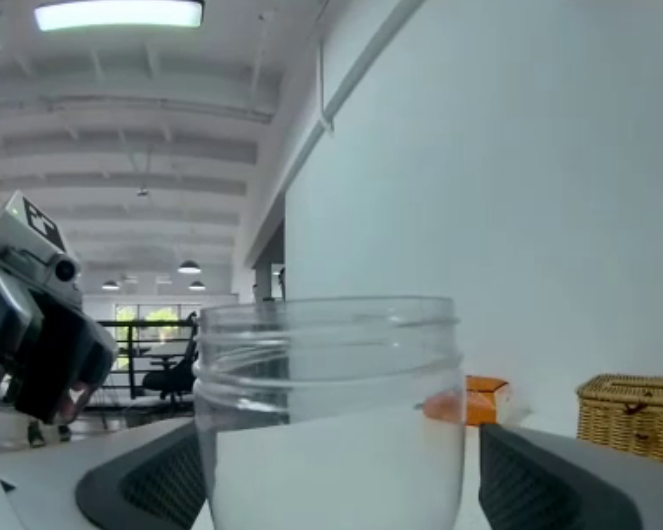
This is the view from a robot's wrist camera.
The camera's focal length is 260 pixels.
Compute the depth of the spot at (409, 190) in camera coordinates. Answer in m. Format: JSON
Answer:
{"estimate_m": 0.804}
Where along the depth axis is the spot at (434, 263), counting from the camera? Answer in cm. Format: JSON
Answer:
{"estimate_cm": 68.9}
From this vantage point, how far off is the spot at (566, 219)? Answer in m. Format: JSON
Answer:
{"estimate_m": 0.378}
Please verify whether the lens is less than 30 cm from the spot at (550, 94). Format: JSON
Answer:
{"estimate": false}
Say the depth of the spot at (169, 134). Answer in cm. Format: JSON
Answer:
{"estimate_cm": 318.8}
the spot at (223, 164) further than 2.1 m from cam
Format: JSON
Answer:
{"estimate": true}
